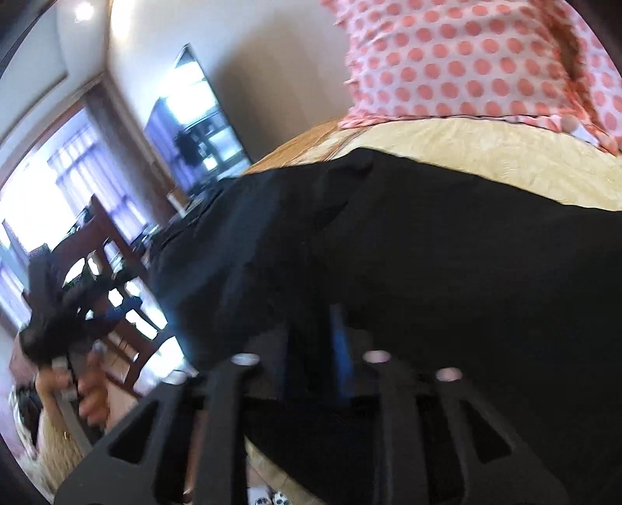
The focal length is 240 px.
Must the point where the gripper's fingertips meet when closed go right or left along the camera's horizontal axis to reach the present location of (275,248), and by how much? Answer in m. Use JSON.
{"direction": "left", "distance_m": 0.028}

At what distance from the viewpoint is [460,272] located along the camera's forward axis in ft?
0.37

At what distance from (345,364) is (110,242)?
0.69 metres

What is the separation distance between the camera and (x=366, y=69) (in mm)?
350

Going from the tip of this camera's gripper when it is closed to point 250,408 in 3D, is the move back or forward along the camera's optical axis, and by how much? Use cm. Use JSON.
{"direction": "back", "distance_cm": 6.5}

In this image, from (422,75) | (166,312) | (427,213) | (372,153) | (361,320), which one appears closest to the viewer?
(361,320)

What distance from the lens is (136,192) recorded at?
253.3cm

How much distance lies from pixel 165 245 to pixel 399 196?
300 millimetres

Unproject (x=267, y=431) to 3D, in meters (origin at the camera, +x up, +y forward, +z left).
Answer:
(-0.088, 0.092, 0.021)

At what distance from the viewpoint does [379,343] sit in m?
0.11

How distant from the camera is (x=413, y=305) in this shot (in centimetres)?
11.2

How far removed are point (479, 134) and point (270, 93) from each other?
2.379ft

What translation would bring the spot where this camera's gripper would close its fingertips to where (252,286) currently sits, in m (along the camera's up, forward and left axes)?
(0.012, 0.037, 0.043)

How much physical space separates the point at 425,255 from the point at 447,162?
0.447ft

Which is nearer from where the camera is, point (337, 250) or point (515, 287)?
point (515, 287)

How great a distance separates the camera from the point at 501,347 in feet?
0.25

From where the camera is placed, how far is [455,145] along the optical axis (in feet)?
0.74

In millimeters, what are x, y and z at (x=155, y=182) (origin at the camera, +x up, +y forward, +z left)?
(939, 2620, 2065)

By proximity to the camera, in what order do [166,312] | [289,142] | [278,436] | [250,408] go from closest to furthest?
[250,408]
[278,436]
[166,312]
[289,142]

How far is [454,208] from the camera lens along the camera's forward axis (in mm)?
149

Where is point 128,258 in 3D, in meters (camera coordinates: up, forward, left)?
(-0.017, 0.516, 0.496)

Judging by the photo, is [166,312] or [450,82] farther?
[450,82]

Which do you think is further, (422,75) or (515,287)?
(422,75)

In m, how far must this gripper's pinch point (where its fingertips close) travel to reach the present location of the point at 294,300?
0.02

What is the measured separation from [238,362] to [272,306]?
0.07 m

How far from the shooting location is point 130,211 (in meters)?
2.94

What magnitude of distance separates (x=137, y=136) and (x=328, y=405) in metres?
3.55
